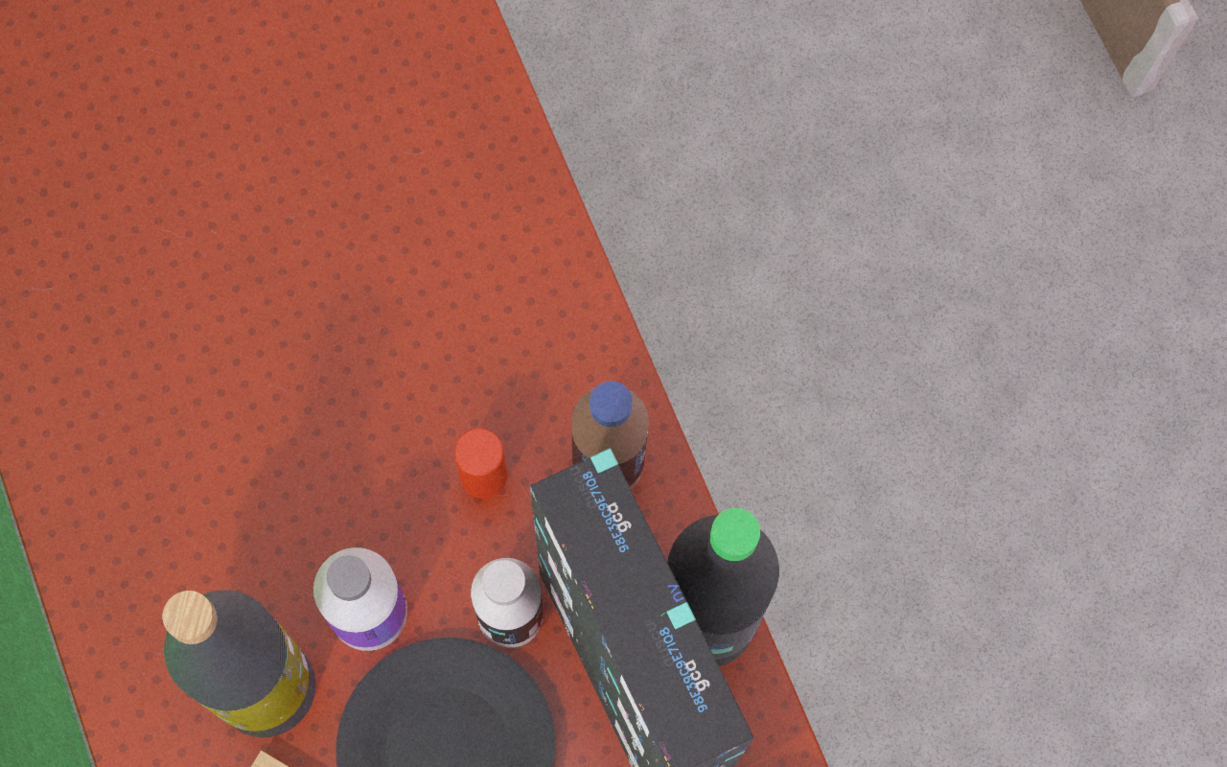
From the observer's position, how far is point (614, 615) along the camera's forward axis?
3.917 feet

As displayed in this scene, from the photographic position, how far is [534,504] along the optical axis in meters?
1.251

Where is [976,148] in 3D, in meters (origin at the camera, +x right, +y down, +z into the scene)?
(0.496, -0.322, 2.634)

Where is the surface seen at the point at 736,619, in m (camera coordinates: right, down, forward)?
(0.082, 0.158, 1.287)

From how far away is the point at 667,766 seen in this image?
3.830ft

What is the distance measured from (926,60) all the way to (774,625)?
82.2cm

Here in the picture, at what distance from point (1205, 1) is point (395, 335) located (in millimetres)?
1615

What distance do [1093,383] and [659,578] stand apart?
147.0cm

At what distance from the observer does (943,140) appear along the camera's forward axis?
2637 millimetres

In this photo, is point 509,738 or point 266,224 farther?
point 266,224

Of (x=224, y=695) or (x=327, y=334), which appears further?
(x=327, y=334)

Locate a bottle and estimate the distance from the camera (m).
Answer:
(726, 578), 1.249 m

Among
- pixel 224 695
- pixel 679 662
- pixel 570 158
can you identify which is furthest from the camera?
pixel 570 158

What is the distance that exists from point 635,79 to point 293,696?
57.25 inches

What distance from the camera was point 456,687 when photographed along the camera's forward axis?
145.7cm

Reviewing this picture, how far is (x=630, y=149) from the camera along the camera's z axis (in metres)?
2.626

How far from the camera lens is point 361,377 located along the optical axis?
153.2cm

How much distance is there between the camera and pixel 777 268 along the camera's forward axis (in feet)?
8.458
